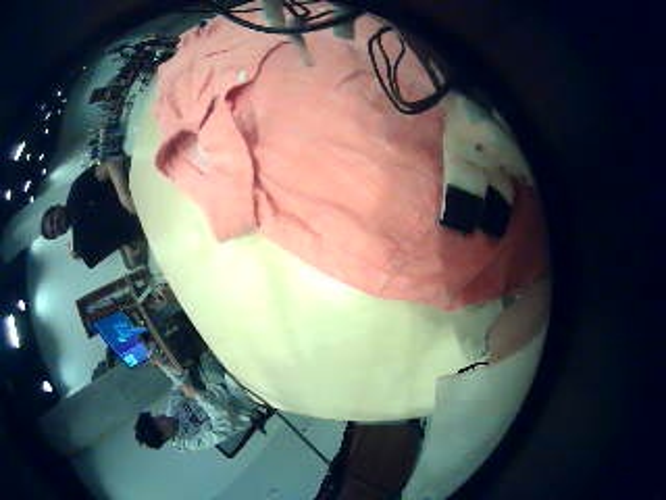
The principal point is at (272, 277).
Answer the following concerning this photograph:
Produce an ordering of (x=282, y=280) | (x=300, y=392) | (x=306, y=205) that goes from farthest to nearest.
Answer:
(x=300, y=392) > (x=282, y=280) > (x=306, y=205)

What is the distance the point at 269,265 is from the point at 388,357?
0.442 ft

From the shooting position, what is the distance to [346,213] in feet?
0.286

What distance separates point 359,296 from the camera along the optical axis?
10.5 centimetres

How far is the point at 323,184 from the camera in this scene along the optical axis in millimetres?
86

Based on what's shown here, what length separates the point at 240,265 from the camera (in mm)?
162

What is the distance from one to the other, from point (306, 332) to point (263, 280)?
0.067 m

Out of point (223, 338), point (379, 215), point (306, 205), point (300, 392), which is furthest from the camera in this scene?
point (223, 338)

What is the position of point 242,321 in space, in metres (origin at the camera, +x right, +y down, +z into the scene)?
(-0.040, 0.061, 0.205)

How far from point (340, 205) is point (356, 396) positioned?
206 millimetres

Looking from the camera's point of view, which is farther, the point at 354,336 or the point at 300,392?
the point at 300,392

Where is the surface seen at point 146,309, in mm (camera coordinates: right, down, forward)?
(-821, 211, 834)

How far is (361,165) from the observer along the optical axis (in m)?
0.069

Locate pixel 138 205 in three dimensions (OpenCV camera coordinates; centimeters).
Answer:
(-36.4, -19.6, 31.5)

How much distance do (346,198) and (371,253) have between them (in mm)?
37

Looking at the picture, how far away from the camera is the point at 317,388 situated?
0.175 meters

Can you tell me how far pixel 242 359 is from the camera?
26.0cm

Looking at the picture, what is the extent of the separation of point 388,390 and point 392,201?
0.178m

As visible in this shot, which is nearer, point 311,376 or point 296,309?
point 296,309

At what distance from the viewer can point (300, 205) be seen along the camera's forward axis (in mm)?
101

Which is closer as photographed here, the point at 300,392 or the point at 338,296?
the point at 338,296

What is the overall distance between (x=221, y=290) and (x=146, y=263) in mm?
4380

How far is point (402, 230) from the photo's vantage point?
7.3cm
